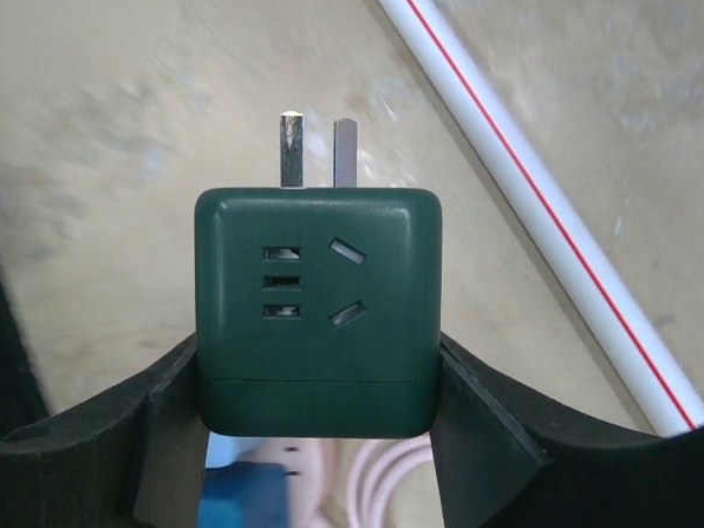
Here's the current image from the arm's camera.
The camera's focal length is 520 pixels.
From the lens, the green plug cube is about 4 inches away.
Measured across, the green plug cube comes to 2 inches.
